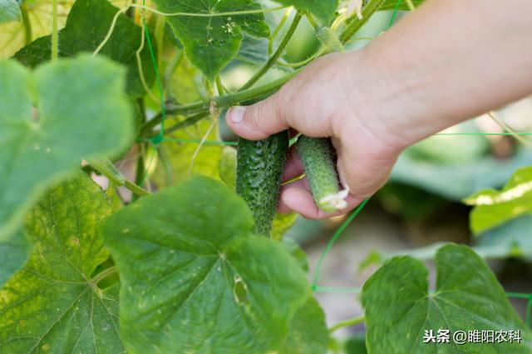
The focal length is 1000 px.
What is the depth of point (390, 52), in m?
0.71
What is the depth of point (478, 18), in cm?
67.2
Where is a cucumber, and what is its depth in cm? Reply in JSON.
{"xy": [262, 177], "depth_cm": 83.5}
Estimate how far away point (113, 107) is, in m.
0.59
